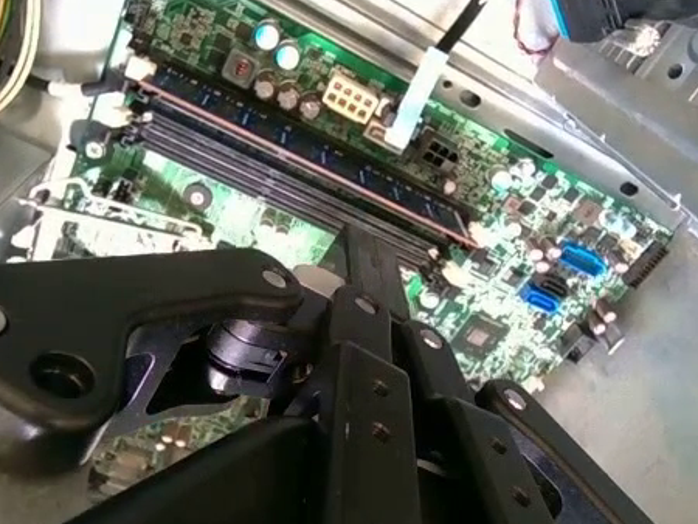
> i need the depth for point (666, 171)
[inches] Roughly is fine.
About 6 in.
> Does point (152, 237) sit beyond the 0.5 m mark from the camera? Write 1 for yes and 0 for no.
0
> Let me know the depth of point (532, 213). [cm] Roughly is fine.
Estimated at 27 cm.
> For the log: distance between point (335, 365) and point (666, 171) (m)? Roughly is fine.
About 0.11 m.
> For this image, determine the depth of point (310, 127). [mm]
240 mm, roughly.
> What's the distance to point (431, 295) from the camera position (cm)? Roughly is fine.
Roughly 28 cm.
